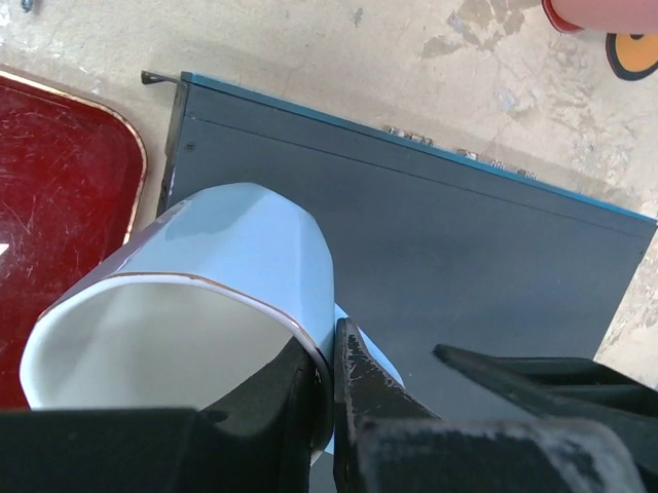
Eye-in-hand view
the camera and pixel [82, 374] more than 200 mm apart? No.
Of pixel [468, 62] and pixel [563, 290], which sits deeper in the scene? Pixel [563, 290].
Tell me the distance from the viewpoint to pixel [650, 237]. 415 mm.
Which is farther out, pixel [581, 326] or pixel [140, 274]? Pixel [581, 326].
Depth to pixel [489, 159], please. 357 mm.
How far do you reckon pixel [581, 326] is from pixel [140, 274]? 437 mm.
